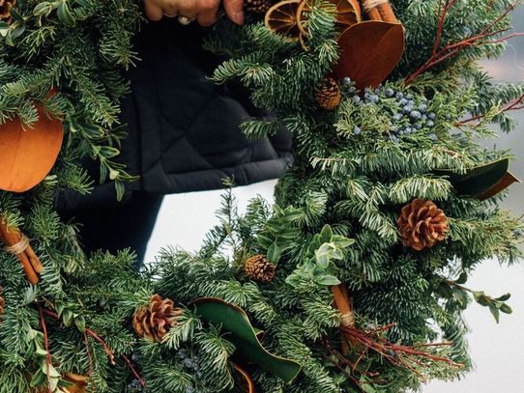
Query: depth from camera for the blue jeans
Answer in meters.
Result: 1.5 metres
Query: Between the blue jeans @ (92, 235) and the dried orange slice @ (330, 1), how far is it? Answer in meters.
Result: 0.4 metres
